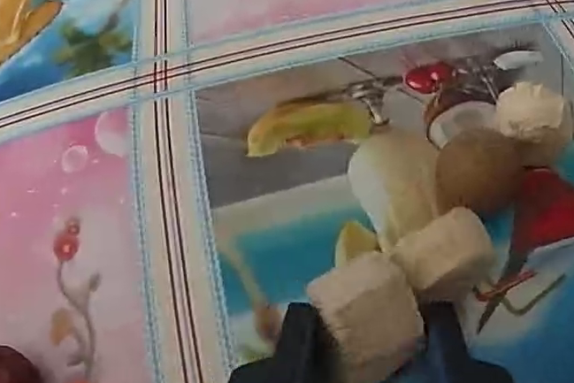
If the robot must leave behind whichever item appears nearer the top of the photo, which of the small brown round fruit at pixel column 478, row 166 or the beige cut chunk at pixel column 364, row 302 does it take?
The beige cut chunk.
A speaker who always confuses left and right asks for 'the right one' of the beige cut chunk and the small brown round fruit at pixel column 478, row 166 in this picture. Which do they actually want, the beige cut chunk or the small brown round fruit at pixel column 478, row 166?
The beige cut chunk.
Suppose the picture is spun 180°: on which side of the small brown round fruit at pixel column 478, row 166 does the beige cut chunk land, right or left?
Right.
